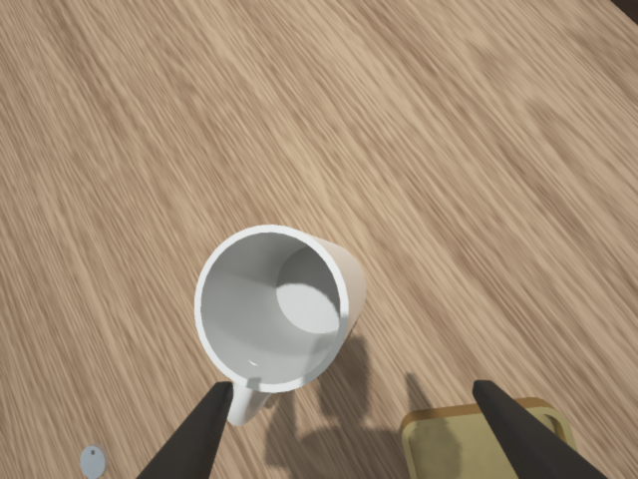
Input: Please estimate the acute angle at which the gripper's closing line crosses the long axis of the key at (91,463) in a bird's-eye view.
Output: 75°
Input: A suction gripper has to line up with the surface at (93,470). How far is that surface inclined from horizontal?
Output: 0°
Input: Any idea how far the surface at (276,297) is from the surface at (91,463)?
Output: 20.1 cm
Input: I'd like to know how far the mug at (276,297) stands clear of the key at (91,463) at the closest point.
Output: 16.1 cm
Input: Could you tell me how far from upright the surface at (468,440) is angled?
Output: 90°
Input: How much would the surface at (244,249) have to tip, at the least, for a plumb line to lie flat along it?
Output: 0°
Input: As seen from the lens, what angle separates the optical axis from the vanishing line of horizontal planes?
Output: 76°
